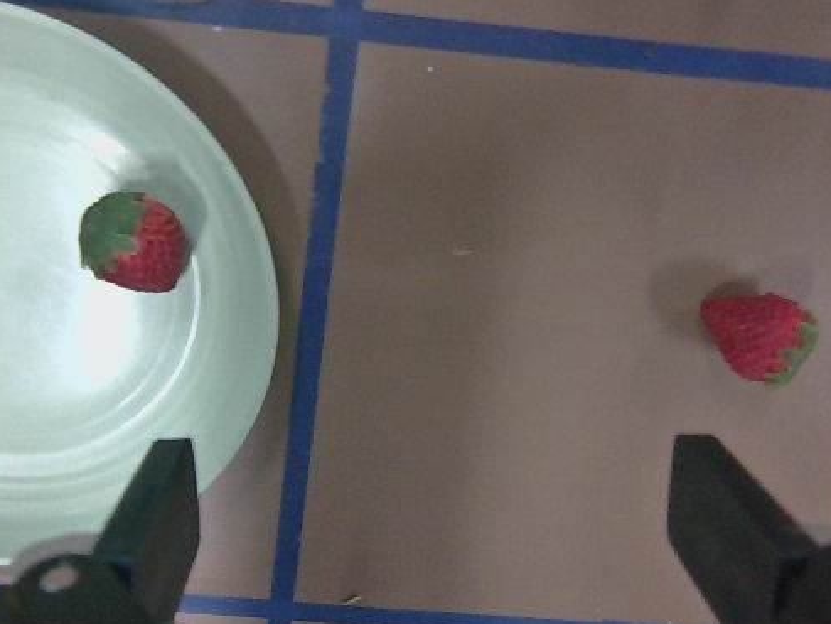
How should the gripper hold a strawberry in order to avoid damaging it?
Gently, with light pressure.
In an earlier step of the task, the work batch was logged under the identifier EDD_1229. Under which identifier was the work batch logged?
The work batch was logged under the identifier EDD_1229.
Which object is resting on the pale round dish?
A strawberry is resting on the pale round dish.
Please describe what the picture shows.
The picture shows a brown surface marked with blue lines, a pale round dish, two red strawberries with green tops, and dark gripper fingers at the lower edge.
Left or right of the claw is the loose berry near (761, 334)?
Right
